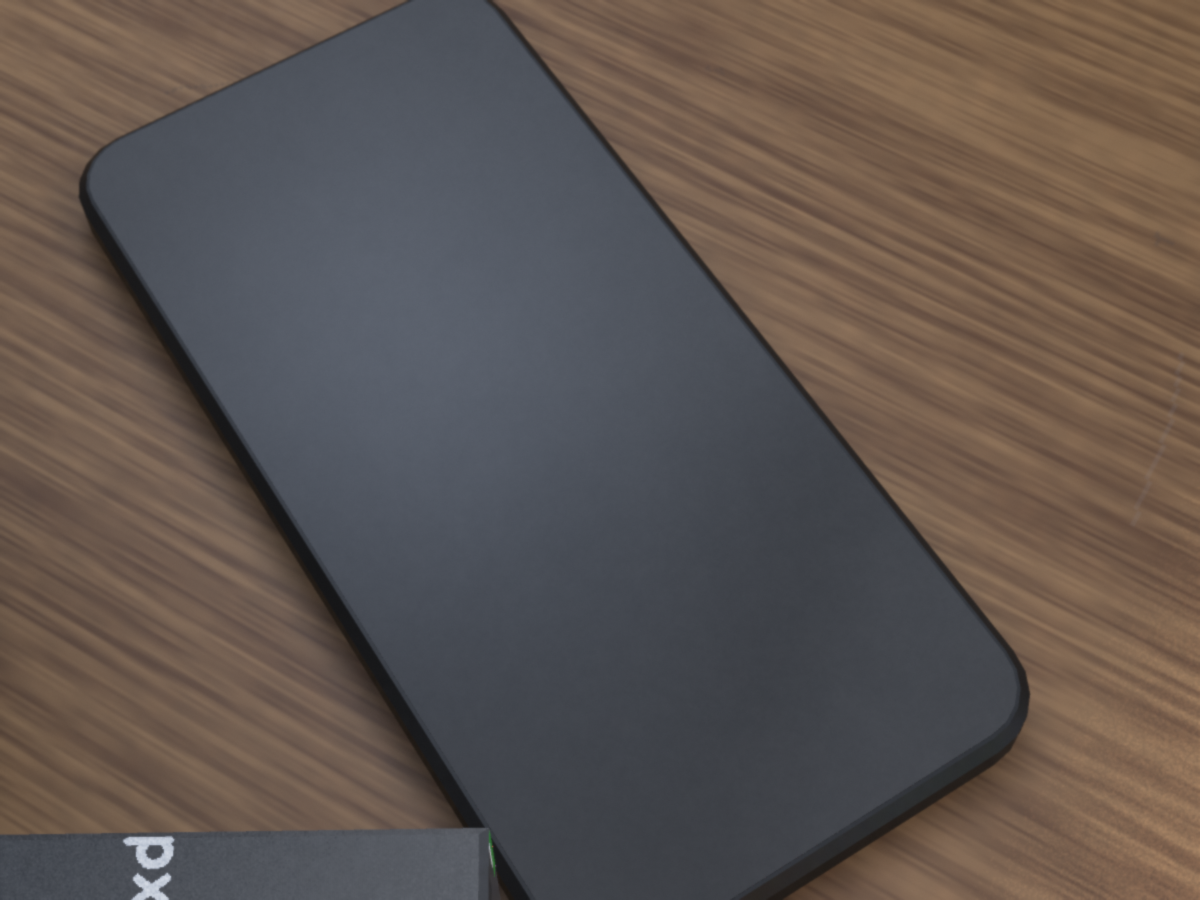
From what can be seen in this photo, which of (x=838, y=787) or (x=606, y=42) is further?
(x=606, y=42)

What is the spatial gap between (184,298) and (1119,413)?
137 millimetres

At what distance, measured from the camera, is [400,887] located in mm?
174

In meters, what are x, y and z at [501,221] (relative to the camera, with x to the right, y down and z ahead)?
(-0.015, -0.034, 0.311)

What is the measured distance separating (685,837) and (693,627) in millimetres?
29

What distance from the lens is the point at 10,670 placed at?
28.4 centimetres

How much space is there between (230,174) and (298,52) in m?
0.026

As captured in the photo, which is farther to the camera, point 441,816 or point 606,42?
point 606,42

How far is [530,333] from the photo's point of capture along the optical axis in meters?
0.301

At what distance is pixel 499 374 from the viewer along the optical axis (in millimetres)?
297

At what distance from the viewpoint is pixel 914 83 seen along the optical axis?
13.13 inches

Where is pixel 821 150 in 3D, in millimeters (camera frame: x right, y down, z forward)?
(35, -47, 327)

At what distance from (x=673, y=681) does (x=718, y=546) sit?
0.068ft

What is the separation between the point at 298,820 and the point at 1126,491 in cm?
12.4

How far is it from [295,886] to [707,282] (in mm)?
150

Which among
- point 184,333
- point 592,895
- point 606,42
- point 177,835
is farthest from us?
point 606,42

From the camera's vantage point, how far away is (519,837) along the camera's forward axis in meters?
0.264

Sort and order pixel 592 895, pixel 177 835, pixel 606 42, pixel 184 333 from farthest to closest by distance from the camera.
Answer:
pixel 606 42
pixel 184 333
pixel 592 895
pixel 177 835

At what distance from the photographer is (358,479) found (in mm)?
289

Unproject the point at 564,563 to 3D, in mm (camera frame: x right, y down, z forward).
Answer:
(-5, 15, 283)

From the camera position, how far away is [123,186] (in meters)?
0.314

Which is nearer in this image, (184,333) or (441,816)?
(441,816)

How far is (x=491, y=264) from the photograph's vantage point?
307 millimetres
